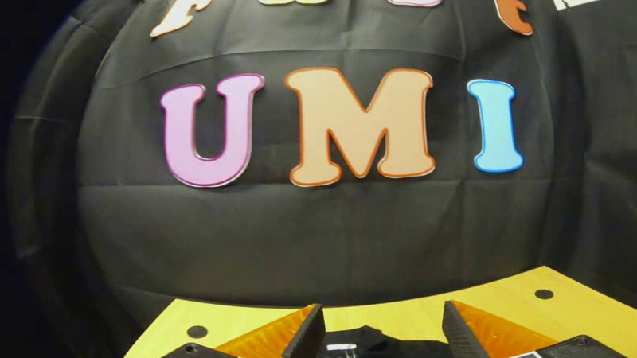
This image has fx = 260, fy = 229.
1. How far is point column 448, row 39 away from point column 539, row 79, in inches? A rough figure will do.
~12 inches
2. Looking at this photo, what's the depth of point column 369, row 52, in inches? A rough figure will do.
~21 inches
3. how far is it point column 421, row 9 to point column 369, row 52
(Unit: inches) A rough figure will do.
~10 inches
